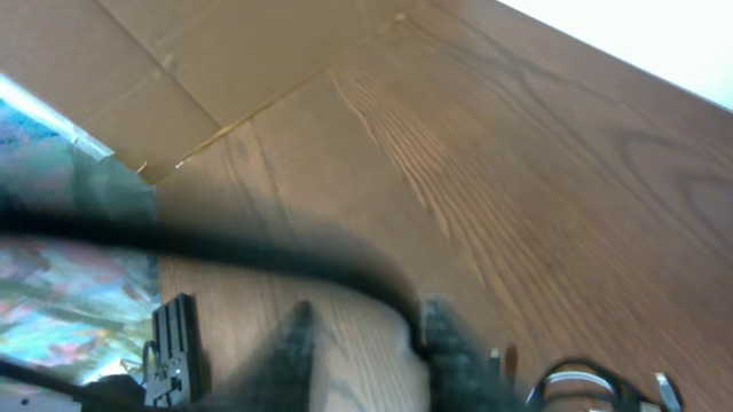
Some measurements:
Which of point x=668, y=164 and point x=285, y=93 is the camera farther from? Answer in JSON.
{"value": "point x=285, y=93"}
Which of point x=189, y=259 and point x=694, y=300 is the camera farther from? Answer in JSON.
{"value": "point x=189, y=259"}
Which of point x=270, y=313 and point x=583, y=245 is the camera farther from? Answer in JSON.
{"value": "point x=270, y=313"}
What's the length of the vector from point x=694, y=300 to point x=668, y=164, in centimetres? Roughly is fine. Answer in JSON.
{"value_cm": 16}
